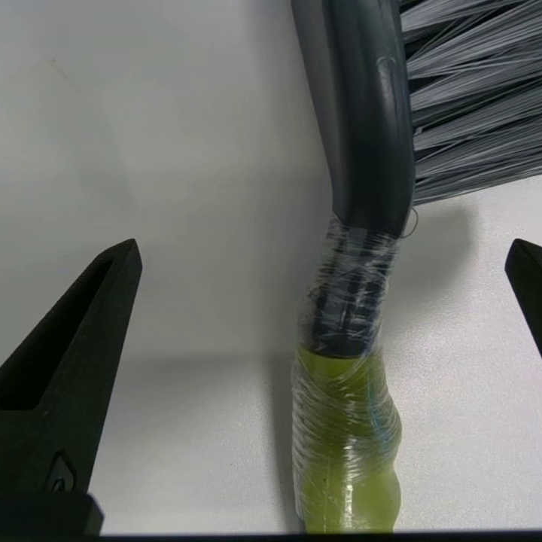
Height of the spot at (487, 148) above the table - 30 mm.
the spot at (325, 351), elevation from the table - 30 mm.
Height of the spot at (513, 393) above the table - 0 mm.
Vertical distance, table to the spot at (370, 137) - 40 mm.
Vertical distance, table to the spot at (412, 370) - 0 mm.
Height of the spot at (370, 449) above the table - 28 mm.
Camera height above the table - 139 mm.
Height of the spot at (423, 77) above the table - 34 mm.
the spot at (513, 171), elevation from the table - 26 mm.
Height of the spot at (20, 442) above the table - 73 mm.
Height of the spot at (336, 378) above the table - 31 mm.
